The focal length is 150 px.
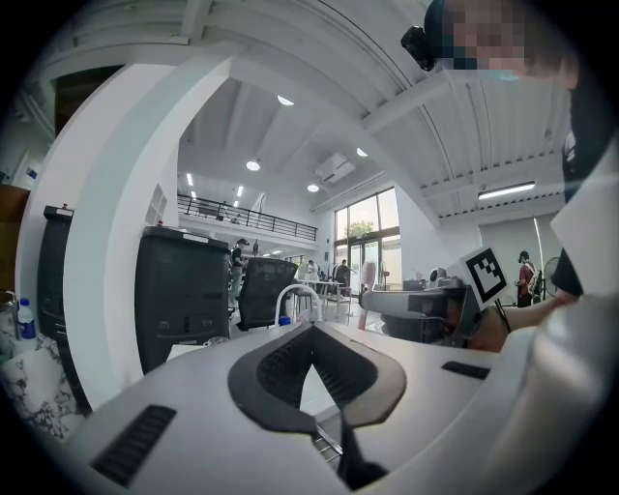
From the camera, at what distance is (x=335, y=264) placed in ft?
22.05

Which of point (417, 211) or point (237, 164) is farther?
point (237, 164)

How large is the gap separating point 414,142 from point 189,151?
6.79 meters

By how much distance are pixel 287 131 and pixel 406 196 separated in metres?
4.45

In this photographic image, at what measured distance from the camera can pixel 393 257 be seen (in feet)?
15.20

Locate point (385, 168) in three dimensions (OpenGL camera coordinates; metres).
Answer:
(1.042, 1.104, -1.741)

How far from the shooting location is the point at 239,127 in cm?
372.1

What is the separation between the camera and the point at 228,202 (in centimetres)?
568.1

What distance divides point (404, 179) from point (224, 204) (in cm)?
591.1

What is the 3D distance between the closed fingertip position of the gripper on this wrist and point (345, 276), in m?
6.05

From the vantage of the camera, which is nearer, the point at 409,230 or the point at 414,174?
the point at 414,174

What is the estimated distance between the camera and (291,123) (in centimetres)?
368.0

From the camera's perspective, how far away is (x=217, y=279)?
75.6 cm

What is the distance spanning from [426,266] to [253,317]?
14.852 ft

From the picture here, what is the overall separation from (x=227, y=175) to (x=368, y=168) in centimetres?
551.9

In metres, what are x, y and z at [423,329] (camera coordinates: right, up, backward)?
(0.149, -0.107, -0.149)

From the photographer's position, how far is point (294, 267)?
131.2 centimetres

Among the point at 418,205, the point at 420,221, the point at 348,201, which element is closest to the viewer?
the point at 418,205

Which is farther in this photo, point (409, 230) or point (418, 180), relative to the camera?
point (409, 230)

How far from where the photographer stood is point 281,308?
4.285 ft

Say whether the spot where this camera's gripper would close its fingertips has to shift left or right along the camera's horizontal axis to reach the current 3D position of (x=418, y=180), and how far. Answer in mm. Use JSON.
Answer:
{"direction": "right", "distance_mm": 1945}

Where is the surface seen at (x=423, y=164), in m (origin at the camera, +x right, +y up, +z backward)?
(1.777, 1.316, -1.767)

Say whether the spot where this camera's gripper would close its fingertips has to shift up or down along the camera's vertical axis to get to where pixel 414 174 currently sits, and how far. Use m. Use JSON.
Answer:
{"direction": "up", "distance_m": 1.318}

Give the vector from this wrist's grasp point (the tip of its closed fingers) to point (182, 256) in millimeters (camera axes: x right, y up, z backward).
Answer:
(-655, 11, -492)

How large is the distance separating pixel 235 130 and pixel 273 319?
573.1cm

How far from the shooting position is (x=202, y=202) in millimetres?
4797

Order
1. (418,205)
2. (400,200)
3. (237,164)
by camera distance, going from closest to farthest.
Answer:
(418,205)
(400,200)
(237,164)
